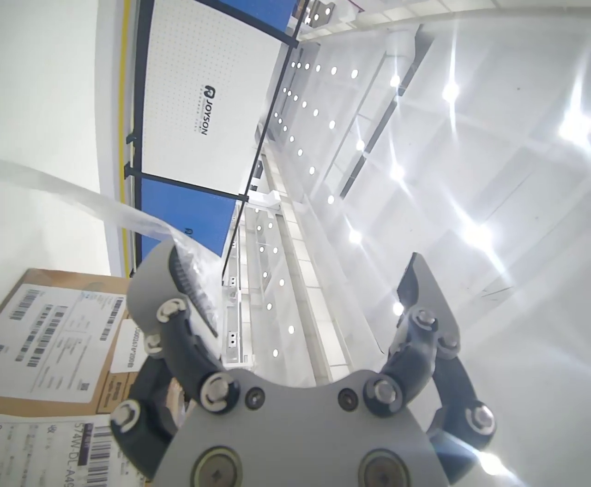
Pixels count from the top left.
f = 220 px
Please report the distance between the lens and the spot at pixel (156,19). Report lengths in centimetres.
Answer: Around 143.8 centimetres.
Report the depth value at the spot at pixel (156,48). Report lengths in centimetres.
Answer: The spot at pixel (156,48) sits about 154.4 centimetres away.
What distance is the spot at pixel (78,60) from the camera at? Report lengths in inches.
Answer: Approximately 8.1 inches.
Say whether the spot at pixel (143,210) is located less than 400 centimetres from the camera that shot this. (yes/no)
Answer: Yes.
